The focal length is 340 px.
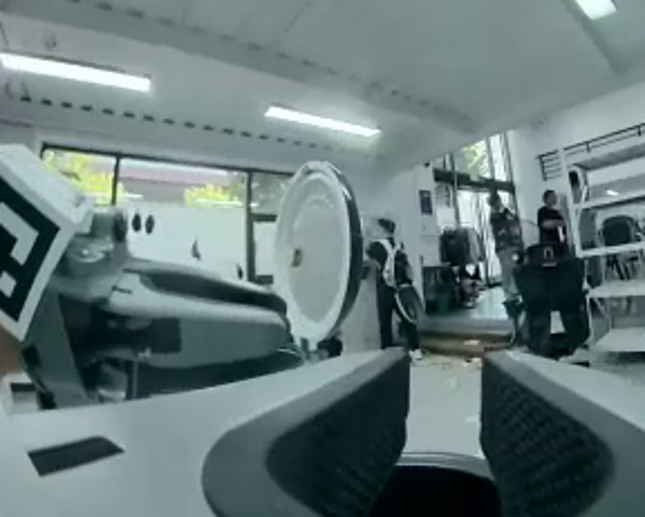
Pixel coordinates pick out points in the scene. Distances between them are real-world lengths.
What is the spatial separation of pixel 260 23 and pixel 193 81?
1.097 m

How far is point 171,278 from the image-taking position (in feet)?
0.802

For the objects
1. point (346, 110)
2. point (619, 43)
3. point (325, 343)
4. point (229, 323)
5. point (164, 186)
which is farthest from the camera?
point (164, 186)

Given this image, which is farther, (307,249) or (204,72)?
(204,72)

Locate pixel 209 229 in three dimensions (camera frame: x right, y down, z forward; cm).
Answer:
(-147.2, -34.4, 460.3)

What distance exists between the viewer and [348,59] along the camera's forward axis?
104.46 inches

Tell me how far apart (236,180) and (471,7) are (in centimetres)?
372.1

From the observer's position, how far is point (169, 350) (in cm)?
18.5

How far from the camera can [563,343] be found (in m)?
1.988

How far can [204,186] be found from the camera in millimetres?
4571

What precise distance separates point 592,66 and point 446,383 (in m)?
3.422

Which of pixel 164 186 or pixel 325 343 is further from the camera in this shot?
pixel 164 186

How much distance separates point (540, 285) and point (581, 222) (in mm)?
957

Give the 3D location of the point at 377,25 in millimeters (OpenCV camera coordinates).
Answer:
(307, -1727, 2158)

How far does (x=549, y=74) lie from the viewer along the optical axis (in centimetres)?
247.8

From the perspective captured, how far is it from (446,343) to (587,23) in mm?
3741

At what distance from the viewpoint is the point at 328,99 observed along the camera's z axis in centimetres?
318.0

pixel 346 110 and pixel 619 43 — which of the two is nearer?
pixel 619 43

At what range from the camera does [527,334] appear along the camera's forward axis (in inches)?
85.47

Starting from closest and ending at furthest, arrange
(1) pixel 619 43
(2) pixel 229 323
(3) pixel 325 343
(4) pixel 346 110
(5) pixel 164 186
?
(2) pixel 229 323
(3) pixel 325 343
(1) pixel 619 43
(4) pixel 346 110
(5) pixel 164 186

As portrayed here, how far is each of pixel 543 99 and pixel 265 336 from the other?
3.966 meters

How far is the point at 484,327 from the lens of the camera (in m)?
3.819

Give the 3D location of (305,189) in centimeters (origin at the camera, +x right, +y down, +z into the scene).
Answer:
(-2.9, -10.8, 54.4)
